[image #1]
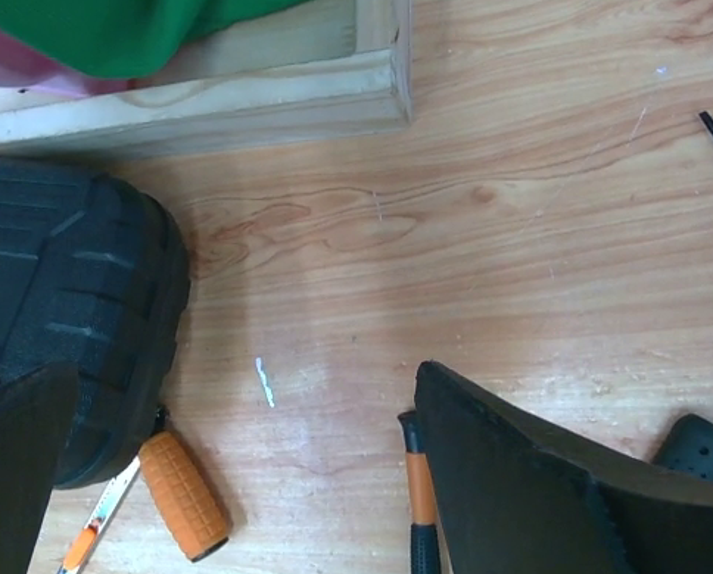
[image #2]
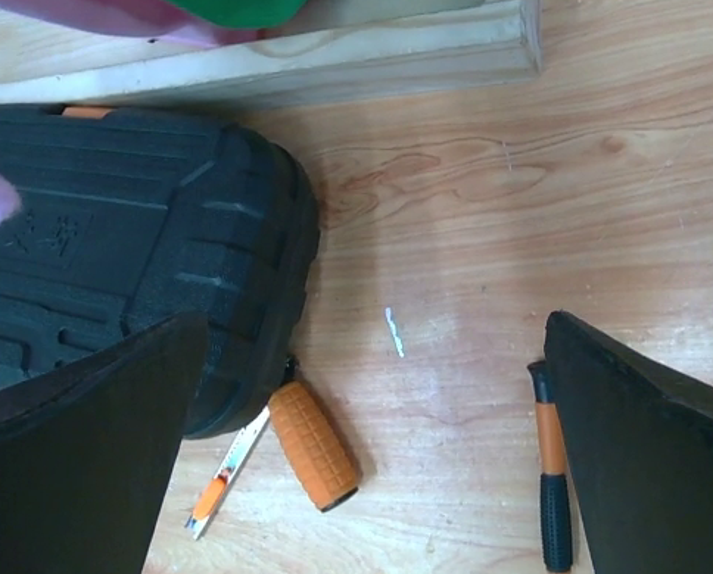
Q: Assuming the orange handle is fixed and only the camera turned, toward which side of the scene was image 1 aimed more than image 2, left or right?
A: right
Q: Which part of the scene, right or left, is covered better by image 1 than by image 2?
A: right
